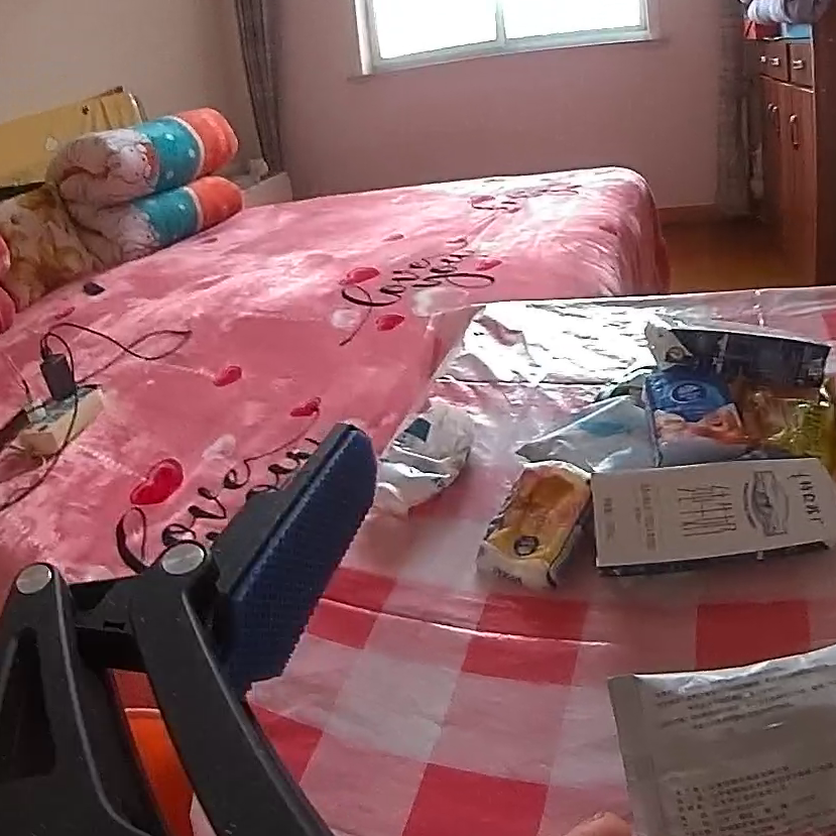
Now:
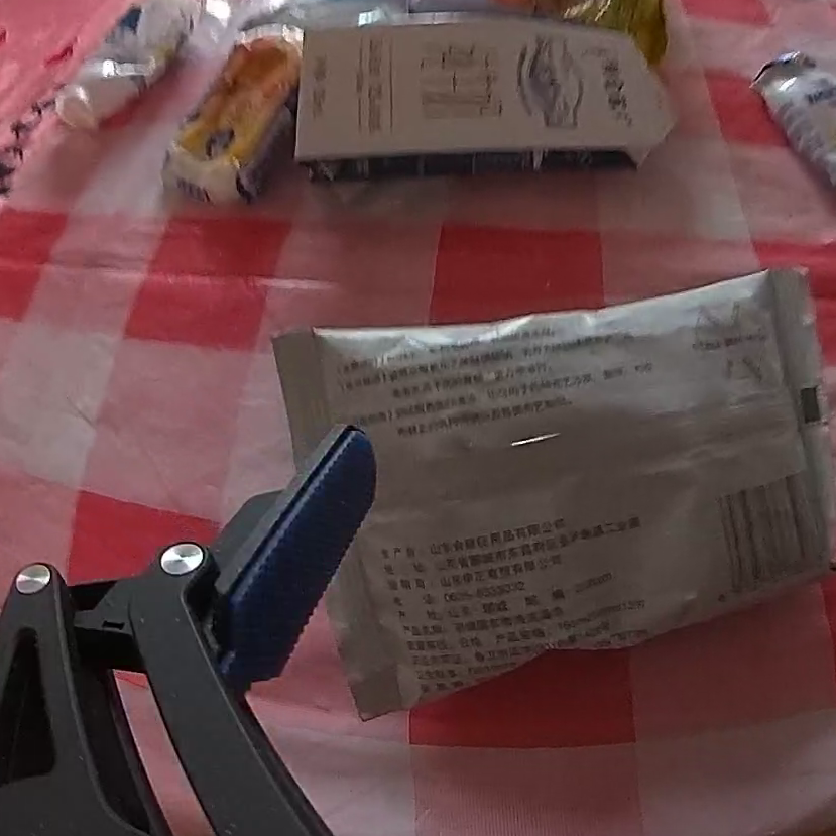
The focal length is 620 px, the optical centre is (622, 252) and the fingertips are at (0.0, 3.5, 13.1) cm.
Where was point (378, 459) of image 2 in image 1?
[679, 743]
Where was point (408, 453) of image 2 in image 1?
[698, 738]
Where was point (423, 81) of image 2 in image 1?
[680, 511]
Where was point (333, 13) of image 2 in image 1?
[596, 447]
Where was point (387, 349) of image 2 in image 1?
[684, 684]
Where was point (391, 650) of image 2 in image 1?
out of view
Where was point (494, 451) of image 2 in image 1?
[749, 733]
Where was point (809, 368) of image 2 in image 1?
out of view
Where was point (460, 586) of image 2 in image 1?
[725, 805]
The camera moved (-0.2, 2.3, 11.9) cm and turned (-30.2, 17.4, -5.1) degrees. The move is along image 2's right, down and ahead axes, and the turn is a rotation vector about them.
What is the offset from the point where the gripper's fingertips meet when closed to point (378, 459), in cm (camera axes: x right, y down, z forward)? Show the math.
Same point in image 1: (679, 743)
Lens distortion: too large to triangulate
Estimated depth ≈ 12.5 cm
Right of the camera ≈ -5.4 cm
Down from the camera ≈ 4.6 cm
From the fingertips = (right, down, depth) - fingertips = (-5.4, 4.6, 12.5) - (0.0, 3.5, 13.1) = (-5.4, 1.1, -0.6) cm
If I closed now, would that point be between the fingertips? no
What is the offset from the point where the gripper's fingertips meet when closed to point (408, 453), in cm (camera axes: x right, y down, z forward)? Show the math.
Same point in image 1: (698, 738)
Lens distortion: too large to triangulate
Estimated depth ≈ 12.6 cm
Right of the camera ≈ -4.7 cm
Down from the camera ≈ 4.4 cm
From the fingertips = (right, down, depth) - fingertips = (-4.7, 4.4, 12.6) - (0.0, 3.5, 13.1) = (-4.7, 0.9, -0.5) cm
If I closed now, would that point be between the fingertips? maybe
